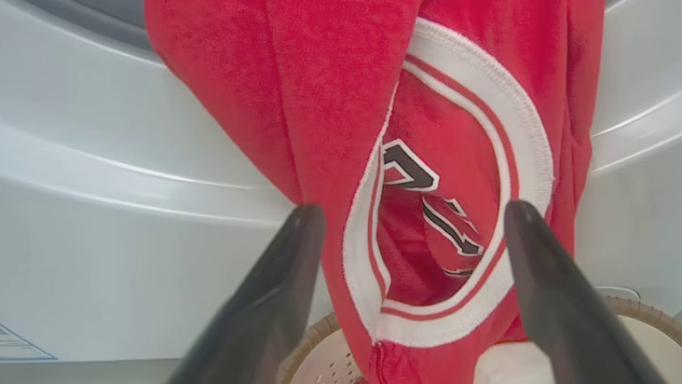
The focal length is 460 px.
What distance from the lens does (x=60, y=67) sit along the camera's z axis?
0.716 ft

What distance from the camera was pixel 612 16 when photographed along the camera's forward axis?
169mm

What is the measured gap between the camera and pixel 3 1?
0.196 metres

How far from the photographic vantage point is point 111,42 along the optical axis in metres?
0.209

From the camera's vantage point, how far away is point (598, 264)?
0.284 m

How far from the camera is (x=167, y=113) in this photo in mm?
230

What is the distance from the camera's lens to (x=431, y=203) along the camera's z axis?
19.4 cm

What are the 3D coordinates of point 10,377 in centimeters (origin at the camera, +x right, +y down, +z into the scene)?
(-26.4, 15.0, 40.5)

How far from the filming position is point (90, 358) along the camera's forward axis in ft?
1.333

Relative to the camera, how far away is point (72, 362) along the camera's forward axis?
41.3cm

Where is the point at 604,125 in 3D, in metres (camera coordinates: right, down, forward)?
(0.131, -0.033, 0.209)
